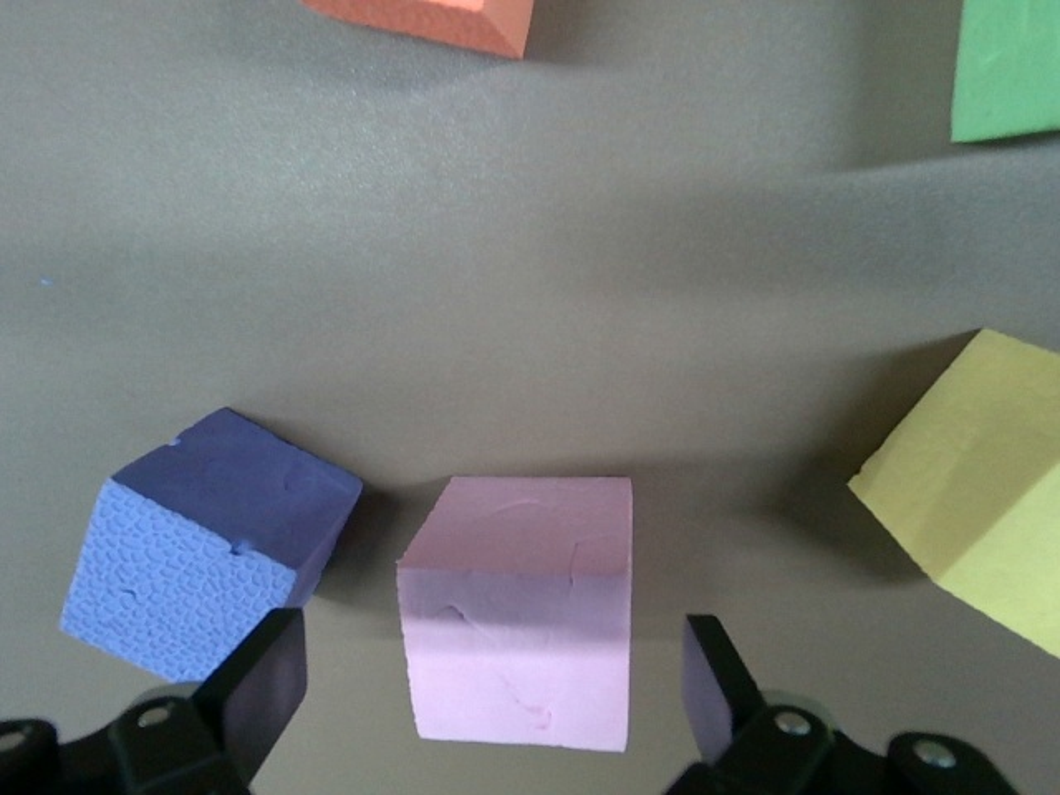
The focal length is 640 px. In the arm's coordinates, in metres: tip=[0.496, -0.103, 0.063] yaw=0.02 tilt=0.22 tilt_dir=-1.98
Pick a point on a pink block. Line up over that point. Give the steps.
Pink block: at (517, 570)
Where the gripper would land: (500, 622)
Error right in the image ≈ 0.005 m
Error up in the image ≈ 0.016 m
Image right, in the arm's axes = (cos(yaw), sin(yaw)) = (cos(0.02), sin(0.02)) = (1.000, 0.020)
Image up, in the arm's axes = (-sin(yaw), cos(yaw)) = (-0.020, 1.000)
Move = error right * image right + error up * image up = 0.005 * (1.000, 0.020) + 0.016 * (-0.020, 1.000) = (0.005, 0.016) m
New position = tip + move = (0.496, -0.103) + (0.005, 0.016) = (0.501, -0.087) m
Distance to move = sqrt(0.005^2 + 0.016^2) = 0.017 m
Already lined up (within 0.02 m)? 0.017 < 0.02, so yes
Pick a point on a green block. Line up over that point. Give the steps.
Green block: at (1006, 90)
Where the gripper would land: (500, 622)
Error right in the image ≈ 0.126 m
Error up in the image ≈ 0.134 m
Image right, in the arm's axes = (cos(yaw), sin(yaw)) = (cos(0.02), sin(0.02)) = (1.000, 0.020)
Image up, in the arm's axes = (-sin(yaw), cos(yaw)) = (-0.020, 1.000)
Move = error right * image right + error up * image up = 0.126 * (1.000, 0.020) + 0.134 * (-0.020, 1.000) = (0.123, 0.137) m
New position = tip + move = (0.496, -0.103) + (0.123, 0.137) = (0.619, 0.034) m
Distance to move = sqrt(0.123^2 + 0.137^2) = 0.184 m
Already lined up (within 0.02 m)? 0.184 >= 0.02, so no
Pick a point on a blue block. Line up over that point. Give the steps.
Blue block: at (216, 530)
Where the gripper would land: (500, 622)
Error right in the image ≈ -0.079 m
Error up in the image ≈ 0.025 m
Image right, in the arm's axes = (cos(yaw), sin(yaw)) = (cos(0.02), sin(0.02)) = (1.000, 0.020)
Image up, in the arm's axes = (-sin(yaw), cos(yaw)) = (-0.020, 1.000)
Move = error right * image right + error up * image up = -0.079 * (1.000, 0.020) + 0.025 * (-0.020, 1.000) = (-0.080, 0.023) m
New position = tip + move = (0.496, -0.103) + (-0.080, 0.023) = (0.416, -0.080) m
Distance to move = sqrt((-0.080)^2 + 0.023^2) = 0.083 m
Already lined up (within 0.02 m)? 0.083 >= 0.02, so no
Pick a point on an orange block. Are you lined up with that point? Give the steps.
Orange block: at (491, 25)
Where the gripper would land: (500, 622)
Error right in the image ≈ 0.001 m
Error up in the image ≈ 0.148 m
Image right, in the arm's axes = (cos(yaw), sin(yaw)) = (cos(0.02), sin(0.02)) = (1.000, 0.020)
Image up, in the arm's axes = (-sin(yaw), cos(yaw)) = (-0.020, 1.000)
Move = error right * image right + error up * image up = 0.001 * (1.000, 0.020) + 0.148 * (-0.020, 1.000) = (-0.002, 0.148) m
New position = tip + move = (0.496, -0.103) + (-0.002, 0.148) = (0.494, 0.045) m
Distance to move = sqrt((-0.002)^2 + 0.148^2) = 0.148 m
Lined up (within 0.02 m)? 0.148 >= 0.02, so no
